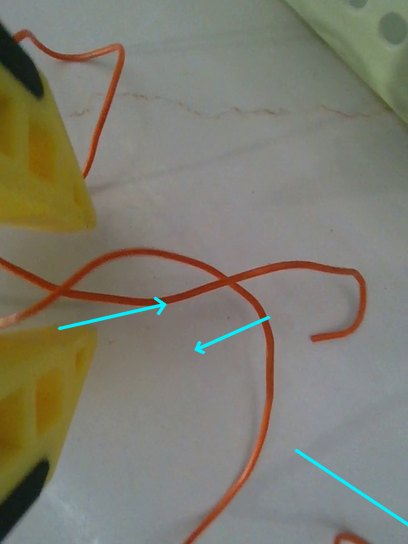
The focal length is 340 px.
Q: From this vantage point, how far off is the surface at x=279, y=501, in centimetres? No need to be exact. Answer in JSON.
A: {"estimate_cm": 9}
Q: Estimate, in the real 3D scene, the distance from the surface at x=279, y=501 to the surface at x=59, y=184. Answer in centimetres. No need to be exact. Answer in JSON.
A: {"estimate_cm": 10}
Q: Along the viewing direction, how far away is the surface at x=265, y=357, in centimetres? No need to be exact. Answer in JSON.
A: {"estimate_cm": 10}
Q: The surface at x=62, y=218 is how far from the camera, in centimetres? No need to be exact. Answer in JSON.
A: {"estimate_cm": 8}
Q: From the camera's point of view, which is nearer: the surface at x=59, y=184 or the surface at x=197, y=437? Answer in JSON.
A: {"estimate": "surface at x=59, y=184"}
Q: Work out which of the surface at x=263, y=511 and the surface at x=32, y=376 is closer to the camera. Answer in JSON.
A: {"estimate": "surface at x=32, y=376"}
